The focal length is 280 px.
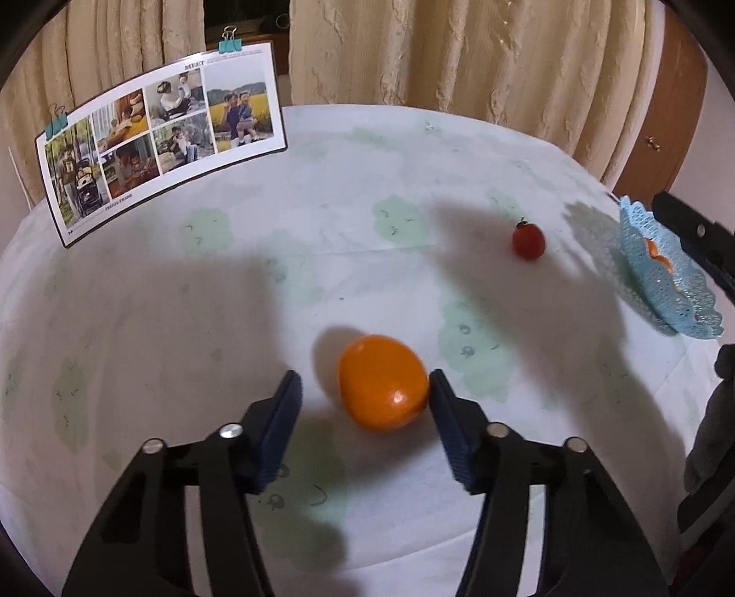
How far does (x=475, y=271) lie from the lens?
0.182 m

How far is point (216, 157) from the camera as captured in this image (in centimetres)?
24.2

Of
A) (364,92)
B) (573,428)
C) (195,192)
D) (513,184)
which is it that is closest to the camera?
(573,428)

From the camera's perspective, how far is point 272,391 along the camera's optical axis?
122 mm

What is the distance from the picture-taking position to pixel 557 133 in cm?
62.3

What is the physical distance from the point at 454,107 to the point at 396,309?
707 mm

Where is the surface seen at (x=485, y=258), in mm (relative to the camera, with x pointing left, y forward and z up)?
(-88, 191, 32)

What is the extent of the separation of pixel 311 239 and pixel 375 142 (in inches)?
7.83

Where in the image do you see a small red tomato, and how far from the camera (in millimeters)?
(528, 243), 185 millimeters

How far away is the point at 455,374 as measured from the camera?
135mm

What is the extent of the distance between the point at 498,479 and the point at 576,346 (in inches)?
5.73

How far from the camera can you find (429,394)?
10.7 centimetres

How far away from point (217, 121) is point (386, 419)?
1.017 ft

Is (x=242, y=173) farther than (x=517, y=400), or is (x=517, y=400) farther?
(x=242, y=173)

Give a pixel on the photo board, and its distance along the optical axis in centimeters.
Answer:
(161,147), 19.9 centimeters

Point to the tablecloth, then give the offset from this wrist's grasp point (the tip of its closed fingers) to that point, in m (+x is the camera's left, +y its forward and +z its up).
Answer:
(321, 193), offset (0.036, 0.094, 0.127)

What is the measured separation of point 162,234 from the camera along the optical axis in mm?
185

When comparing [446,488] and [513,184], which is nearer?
[446,488]

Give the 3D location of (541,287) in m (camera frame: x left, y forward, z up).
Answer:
(-0.130, 0.179, 0.012)

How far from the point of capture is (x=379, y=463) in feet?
0.349

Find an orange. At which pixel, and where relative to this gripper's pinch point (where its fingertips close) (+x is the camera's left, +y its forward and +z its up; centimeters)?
(382, 382), offset (-0.7, -3.0, 0.6)
